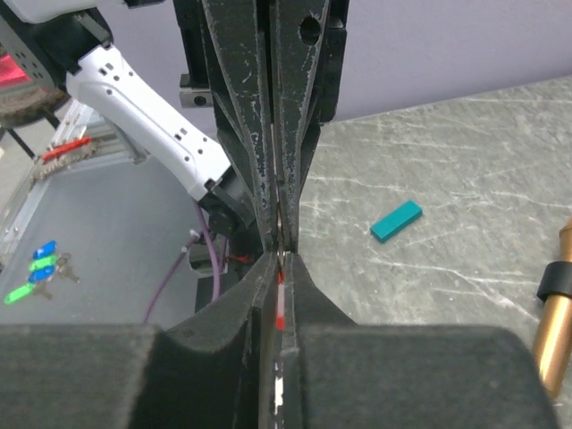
- camera-to-surface at (115, 151) distance: 33.0 in
- depth gap the surface at (426, 96) vs the surface at (249, 230): 8.1 in
- the surface at (29, 119) or the surface at (290, 248) farther away: the surface at (29, 119)
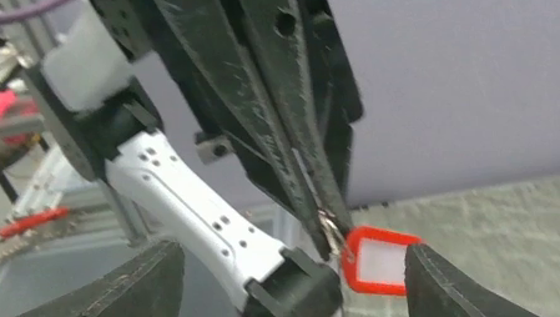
- camera-to-surface at (301, 185) distance: 7.2 in
- depth gap the surface at (502, 63) vs the surface at (230, 130): 17.9 in
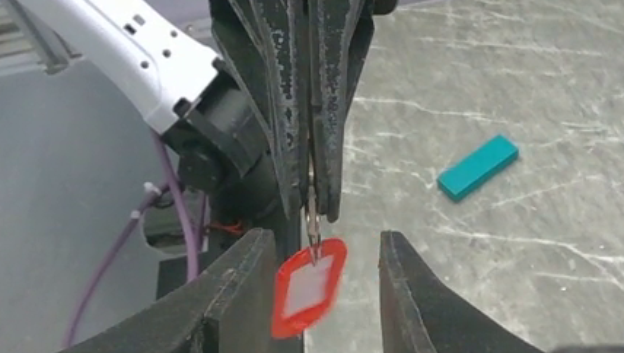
- camera-to-surface at (107, 197) distance: 25.1 in
- depth gap the surface at (5, 187) vs the surface at (325, 51): 20.8 in
